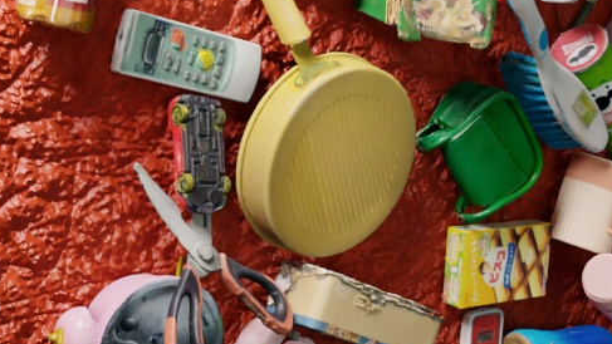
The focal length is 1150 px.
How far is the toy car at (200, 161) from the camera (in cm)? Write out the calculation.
Edges: (195, 94), (205, 214)
Physical size across the view ~ 10.6 cm
Size in the image = sqrt((205 - 195)**2 + (214 - 94)**2) = 120 px
Depth = focal length * physical size / size in the image = 1150 * 10.6 / 120 = 101.6 cm
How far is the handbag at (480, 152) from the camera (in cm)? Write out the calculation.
Edges: (450, 88), (514, 200)
Physical size across the view ~ 13.9 cm
Size in the image = sqrt((514 - 450)**2 + (200 - 88)**2) = 129 px
Depth = focal length * physical size / size in the image = 1150 * 13.9 / 129 = 123.9 cm
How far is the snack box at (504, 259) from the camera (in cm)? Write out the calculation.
Edges: (444, 265), (549, 264)
Physical size across the view ~ 11.9 cm
Size in the image = sqrt((549 - 444)**2 + (265 - 264)**2) = 105 px
Depth = focal length * physical size / size in the image = 1150 * 11.9 / 105 = 130.3 cm
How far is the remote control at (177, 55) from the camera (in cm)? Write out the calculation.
Edges: (115, 38), (259, 74)
Physical size across the view ~ 13.0 cm
Size in the image = sqrt((259 - 115)**2 + (74 - 38)**2) = 148 px
Depth = focal length * physical size / size in the image = 1150 * 13.0 / 148 = 101.0 cm
